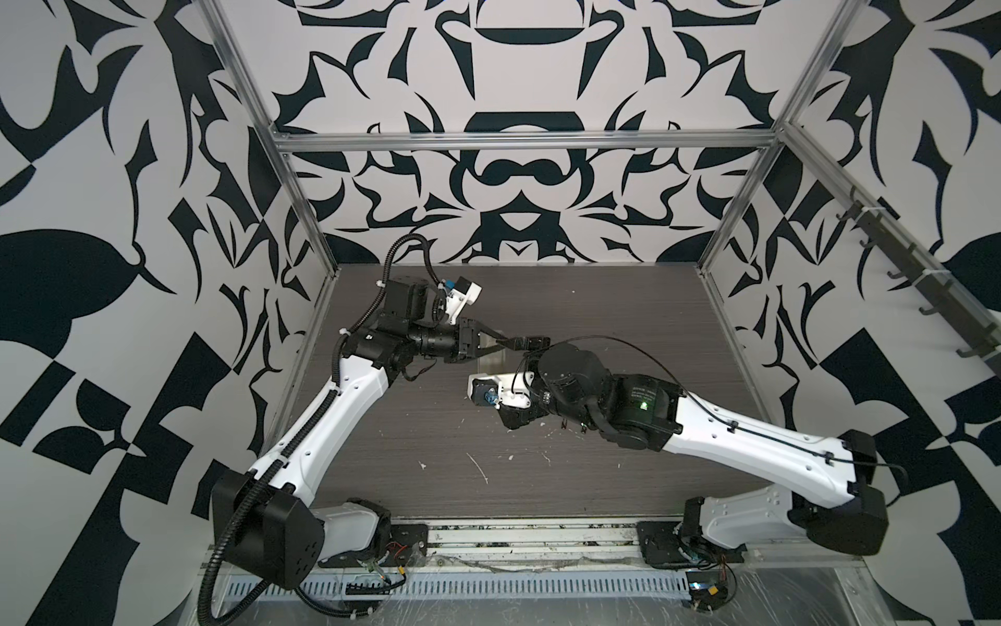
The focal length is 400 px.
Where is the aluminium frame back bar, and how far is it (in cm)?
(516, 142), 95.7 cm
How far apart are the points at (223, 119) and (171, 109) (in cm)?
11.1
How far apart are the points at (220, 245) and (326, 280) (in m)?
0.474
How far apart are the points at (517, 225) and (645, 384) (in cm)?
77.7
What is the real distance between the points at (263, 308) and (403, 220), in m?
0.430
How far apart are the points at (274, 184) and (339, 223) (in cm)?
18.8
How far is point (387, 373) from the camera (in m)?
0.539
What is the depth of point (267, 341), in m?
0.956
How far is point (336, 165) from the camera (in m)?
1.016
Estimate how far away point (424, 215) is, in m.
1.141
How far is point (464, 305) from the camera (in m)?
0.687
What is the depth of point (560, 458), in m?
0.863
